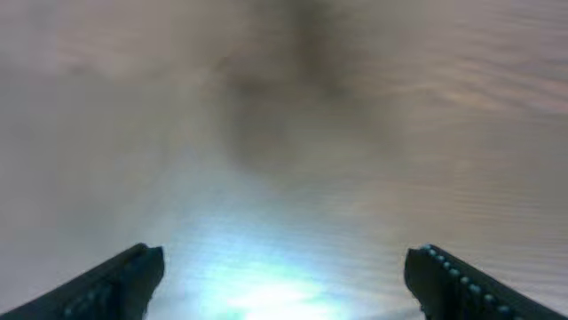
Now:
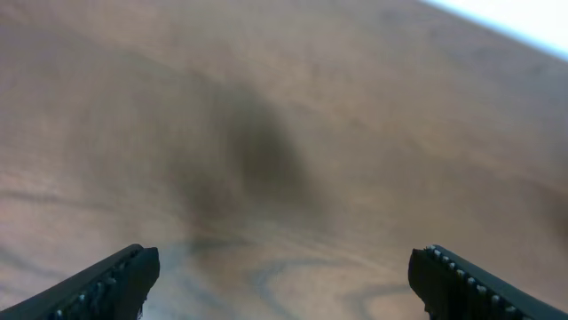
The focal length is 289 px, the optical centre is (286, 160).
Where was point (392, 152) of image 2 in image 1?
[398, 124]
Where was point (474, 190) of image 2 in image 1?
[532, 158]
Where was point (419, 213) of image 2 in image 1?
[436, 213]
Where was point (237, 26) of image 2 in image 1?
out of view
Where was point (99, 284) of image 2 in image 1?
on the gripper
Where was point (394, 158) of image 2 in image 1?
[401, 134]
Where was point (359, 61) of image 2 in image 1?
out of view
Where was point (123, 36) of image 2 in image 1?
out of view
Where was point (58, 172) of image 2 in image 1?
out of view
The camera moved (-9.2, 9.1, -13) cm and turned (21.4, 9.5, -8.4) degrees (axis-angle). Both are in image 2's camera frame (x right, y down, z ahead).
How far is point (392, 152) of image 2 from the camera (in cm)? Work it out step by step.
Match in image 1: (398, 124)
Lens distortion: small
With the camera's turn undone = (398, 124) rotated by (-21.4, -9.5, 8.4) degrees = (344, 246)
Disparity in y = 246 - 152 = 94 px
Pixels from centre = 246 - 160 = 86 px
Depth = (focal length * move down - pixels from centre * move ahead) / disparity = (289 * 9.1 - 86 * (-13)) / 94 = (2629.9 - (-1118)) / 94 = 3747.9 / 94 = 39.9 cm
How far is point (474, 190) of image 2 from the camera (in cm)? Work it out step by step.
Match in image 1: (532, 158)
Lens distortion: small
With the camera's turn undone = (532, 158) rotated by (-21.4, -9.5, 8.4) degrees = (466, 297)
Disparity in y = 297 - 190 = 107 px
Pixels from centre = 297 - 160 = 137 px
Depth = (focal length * move down - pixels from centre * move ahead) / disparity = (289 * 9.1 - 137 * (-13)) / 107 = (2629.9 - (-1781)) / 107 = 4410.9 / 107 = 41.2 cm
